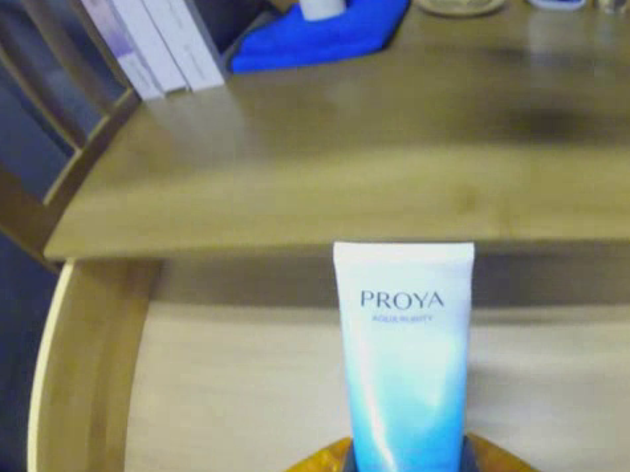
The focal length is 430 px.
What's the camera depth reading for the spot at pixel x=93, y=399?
The depth is 28.0 cm.
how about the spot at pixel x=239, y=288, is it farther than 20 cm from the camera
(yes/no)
yes
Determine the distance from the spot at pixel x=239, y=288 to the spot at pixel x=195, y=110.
17.4 cm
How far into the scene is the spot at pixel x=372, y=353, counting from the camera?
Approximately 10.8 cm.
